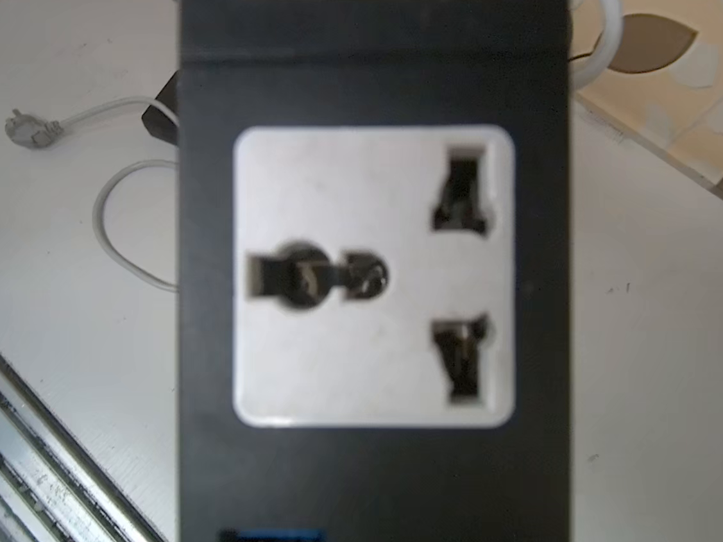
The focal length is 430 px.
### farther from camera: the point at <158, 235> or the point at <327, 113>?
Farther: the point at <158, 235>

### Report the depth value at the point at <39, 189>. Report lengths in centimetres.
49.9 cm.

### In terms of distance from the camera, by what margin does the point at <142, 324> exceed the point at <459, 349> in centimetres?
39.1 cm behind.

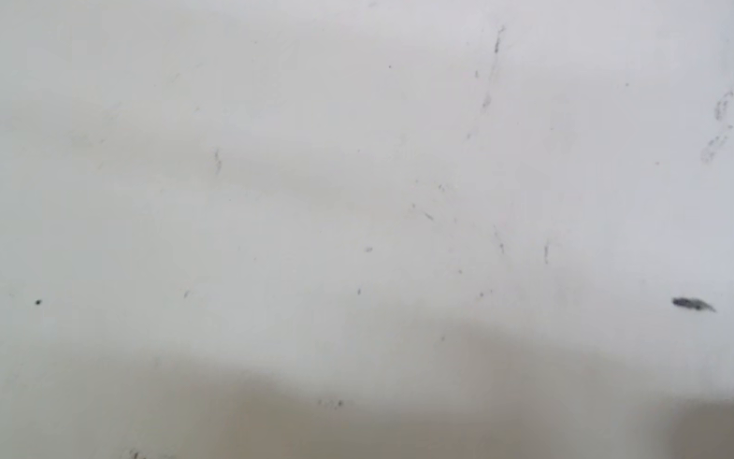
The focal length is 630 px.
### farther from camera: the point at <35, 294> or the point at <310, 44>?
Farther: the point at <310, 44>

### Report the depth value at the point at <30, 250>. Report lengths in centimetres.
17.8 cm.

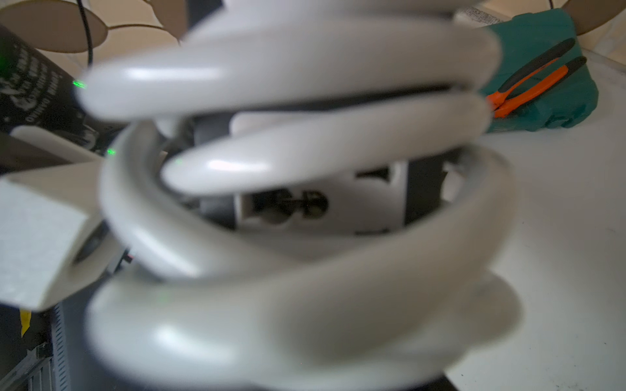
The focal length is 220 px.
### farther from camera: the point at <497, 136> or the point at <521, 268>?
Farther: the point at <497, 136>

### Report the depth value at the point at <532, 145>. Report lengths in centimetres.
35.4 cm.

